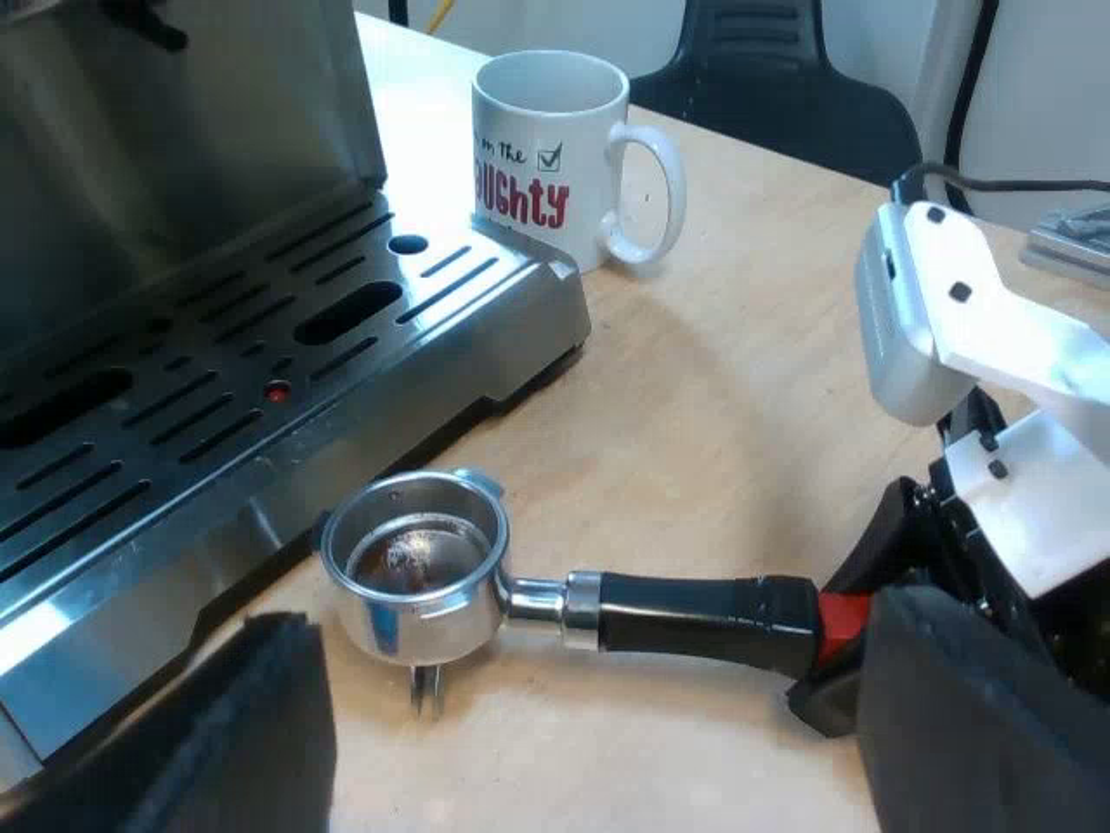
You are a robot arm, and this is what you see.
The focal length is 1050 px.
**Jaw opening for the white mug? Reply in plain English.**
A gripper closing on the white mug needs an opening of about 10.7 centimeters.

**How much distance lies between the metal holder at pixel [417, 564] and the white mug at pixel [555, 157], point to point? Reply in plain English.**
Measured point to point, the metal holder and the white mug are 25.7 centimeters apart.

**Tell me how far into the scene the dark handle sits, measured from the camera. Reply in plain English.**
The distance from the camera to the dark handle is 34.1 centimeters.

